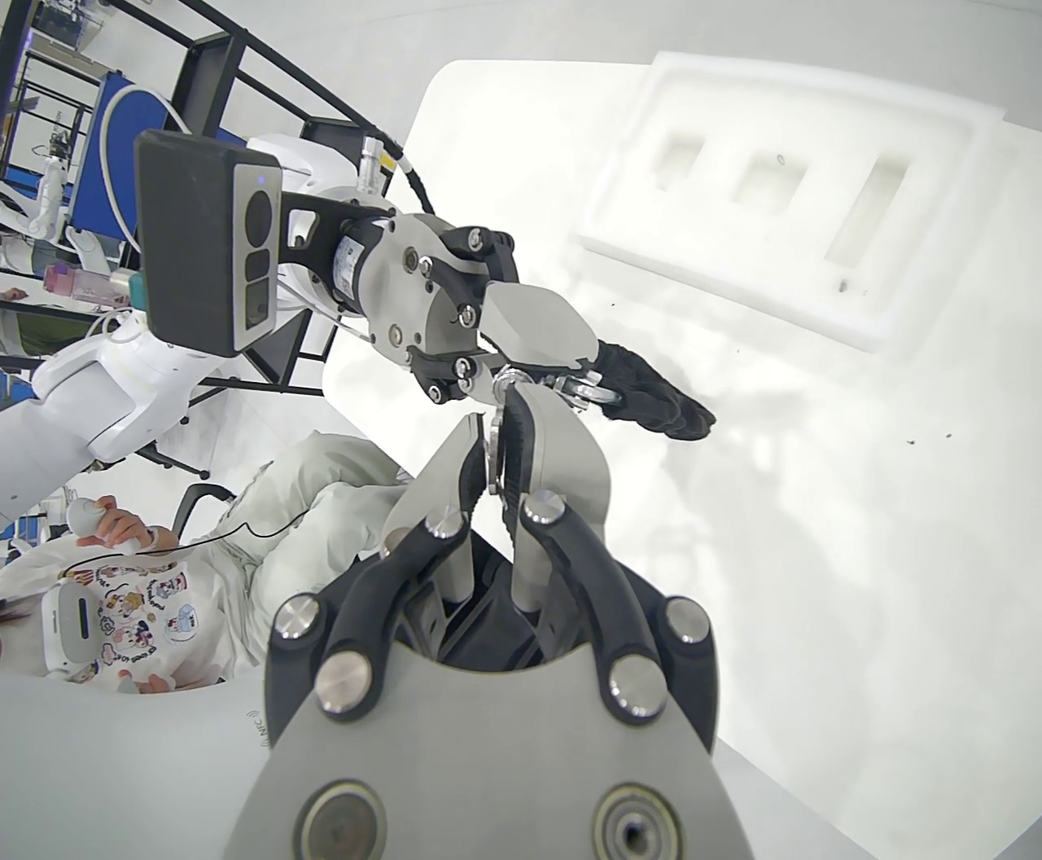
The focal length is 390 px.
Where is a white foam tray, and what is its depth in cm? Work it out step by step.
Location: (733, 251)
Opposite edges: (741, 302), (827, 69)
Apparent size = √((827 − 741)² + (302 − 69)²) = 248 px
Actual size ≈ 21.3 cm
Distance from the camera = focal length × actual size ÷ apparent size = 390 × 21.3 ÷ 248 = 33.5 cm
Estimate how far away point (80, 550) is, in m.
0.677
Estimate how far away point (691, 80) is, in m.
0.357
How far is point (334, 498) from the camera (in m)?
0.875
